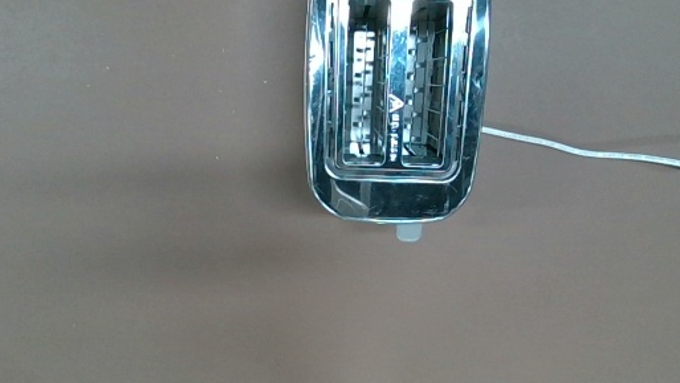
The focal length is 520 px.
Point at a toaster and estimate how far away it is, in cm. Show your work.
Pixel: (398, 72)
Edges: (304, 69), (486, 80)
Span in pixels = sqrt((486 - 304)**2 + (80 - 69)**2) = 182 px
True span ~ 15.6 cm
Depth = focal length * true span / span in pixels = 520 * 15.6 / 182 = 44.6 cm
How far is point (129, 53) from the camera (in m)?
0.599
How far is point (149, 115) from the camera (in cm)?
61.7
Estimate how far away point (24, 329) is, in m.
0.690
